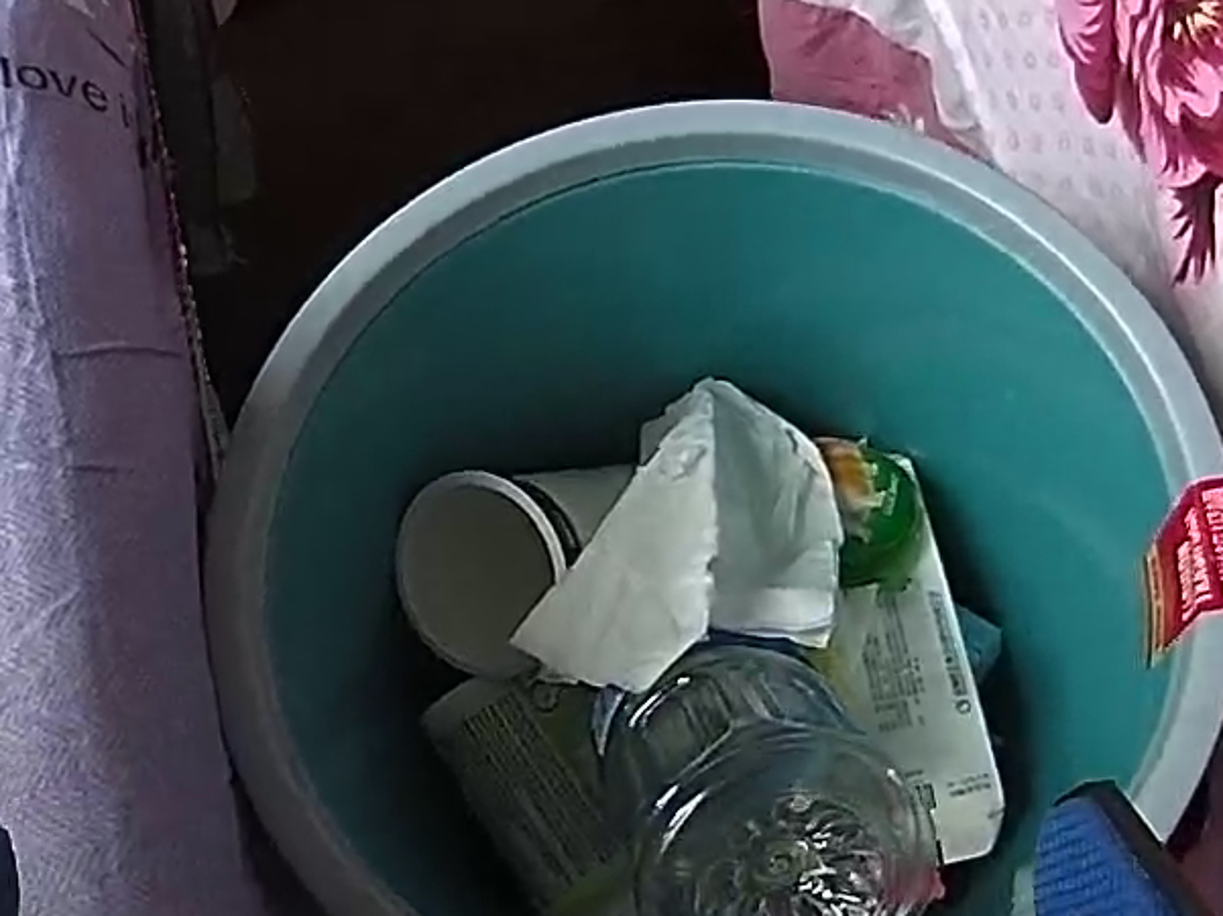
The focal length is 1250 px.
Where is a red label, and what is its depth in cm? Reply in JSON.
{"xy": [1195, 564], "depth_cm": 24.4}
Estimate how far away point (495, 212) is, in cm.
32.2
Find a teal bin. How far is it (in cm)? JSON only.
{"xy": [823, 261], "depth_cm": 34.4}
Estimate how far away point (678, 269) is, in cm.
35.7
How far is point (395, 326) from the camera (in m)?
0.324
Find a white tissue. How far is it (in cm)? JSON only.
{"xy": [721, 536], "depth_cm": 31.6}
